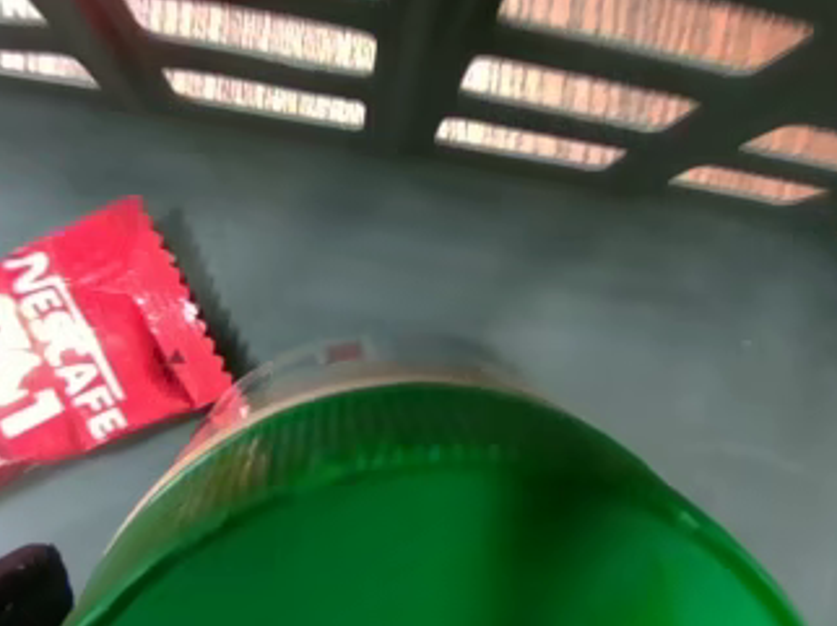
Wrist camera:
Q1. Forward gap along the tool axis between gripper tips and the red sachet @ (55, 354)?
A1. Looks like 3.7 cm.

Q2. Please check if the fingers are aligned to the red sachet within 3.1 cm. True or false?
A2. false

Q3. What left-right shift would put the TCP in line with the green-lidded jar?
A3. 0.4 cm to the left, roughly.

Q4. How much up-down offset separates the green-lidded jar from the TCP's approach line in the tool frame?
A4. Shift 3.1 cm up to line up.

